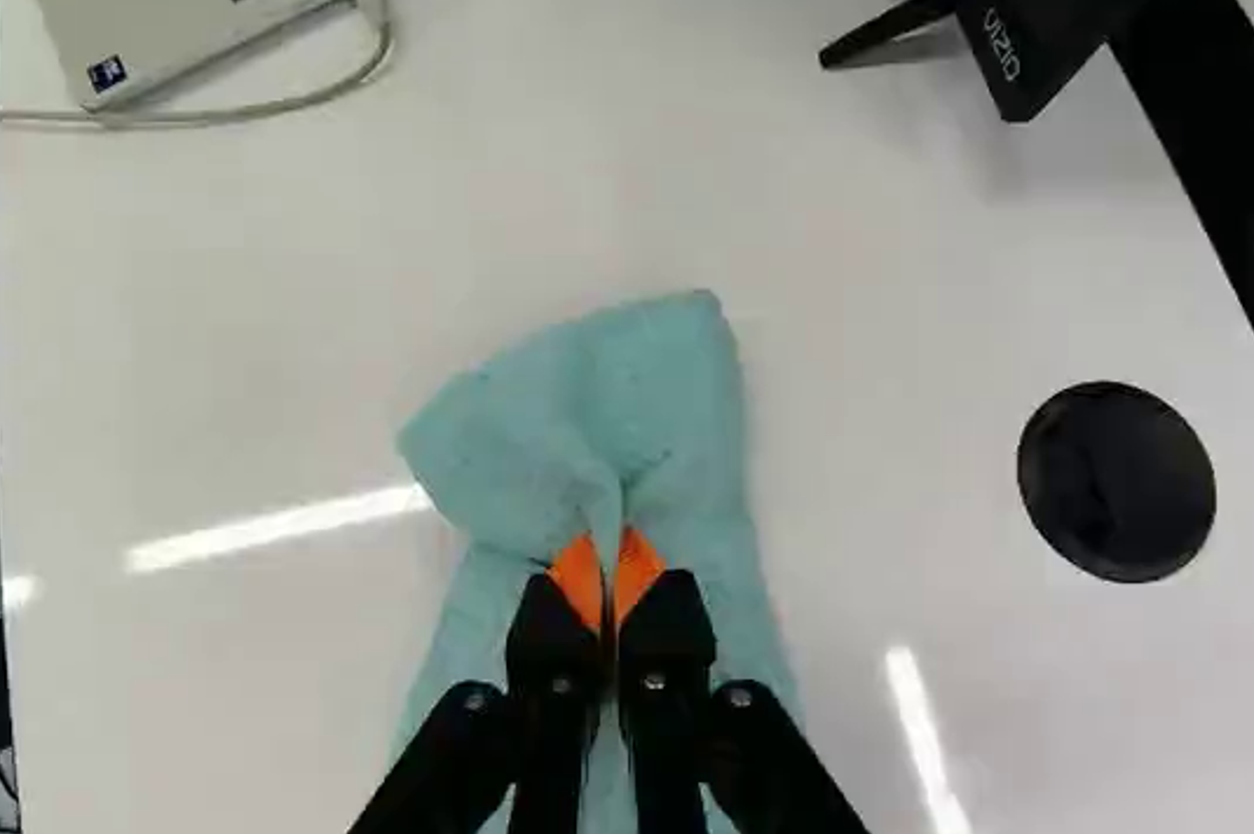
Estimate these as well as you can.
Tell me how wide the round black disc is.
90 mm
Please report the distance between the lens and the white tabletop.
265 mm
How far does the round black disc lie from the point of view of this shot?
245 mm
